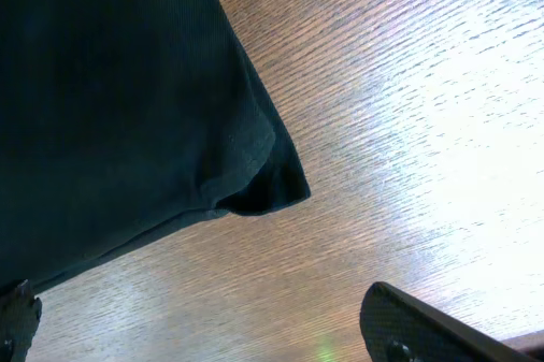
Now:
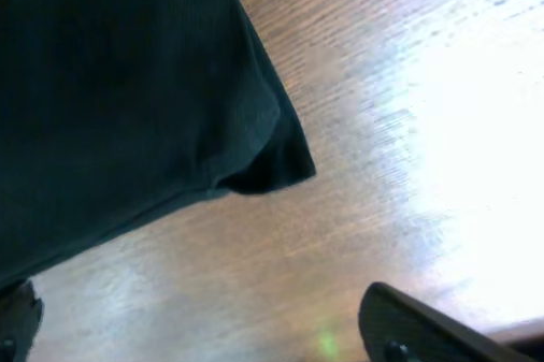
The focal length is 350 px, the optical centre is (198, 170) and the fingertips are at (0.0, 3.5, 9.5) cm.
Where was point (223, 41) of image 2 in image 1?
[221, 74]
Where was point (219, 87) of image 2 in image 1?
[218, 114]
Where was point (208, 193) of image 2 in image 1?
[208, 213]
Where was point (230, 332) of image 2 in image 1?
[230, 347]
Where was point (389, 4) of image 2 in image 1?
[375, 38]
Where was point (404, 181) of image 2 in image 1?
[395, 199]
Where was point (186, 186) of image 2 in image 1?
[186, 207]
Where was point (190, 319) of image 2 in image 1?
[191, 335]
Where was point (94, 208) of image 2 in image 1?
[98, 228]
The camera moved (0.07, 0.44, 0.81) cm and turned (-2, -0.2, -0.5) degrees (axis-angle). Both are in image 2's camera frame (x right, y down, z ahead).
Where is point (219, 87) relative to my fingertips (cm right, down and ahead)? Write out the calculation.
In image 1: (218, 114)
Lens distortion: small
Without the rotation = (218, 114) rotated by (2, 0.2, 0.5) degrees = (220, 102)
Parallax in y = 102 - 87 = 15 px
Pixels from centre = 102 - 170 = -68 px
Depth = (focal length · move down - pixels from centre · move ahead) / parallax = (350 · 0.44 - (-68) · 0.81) / 15 = (154 - (-55.08)) / 15 = 209.08 / 15 = 13.9 cm
Right of the camera = (x - centre x) · depth / focal length = (219 - 198) · 13.9 / 350 = 0.8 cm
Down from the camera = (y - centre y) · depth / focal length = (87 - 170) · 13.9 / 350 = -3.3 cm
Offset = (right, down, depth) - fingertips = (0.8, -3.3, 13.9) - (0.0, 3.5, 9.5) = (0.8, -6.8, 4.4) cm
Between the fingers? no
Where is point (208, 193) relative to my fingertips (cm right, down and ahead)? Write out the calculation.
In image 1: (208, 213)
Lens distortion: small
Without the rotation = (208, 213) rotated by (2, 0.2, 0.5) degrees = (209, 201)
Parallax in y = 201 - 193 = 8 px, too small to triangulate
Depth ≈ 17.1 cm
Right of the camera = (x - centre x) · depth / focal length = (208 - 198) · 17.1 / 350 = 0.5 cm
Down from the camera = (y - centre y) · depth / focal length = (193 - 170) · 17.1 / 350 = 1.1 cm
Offset = (right, down, depth) - fingertips = (0.5, 1.1, 17.1) - (0.0, 3.5, 9.5) = (0.5, -2.4, 7.6) cm
Between the fingers? no
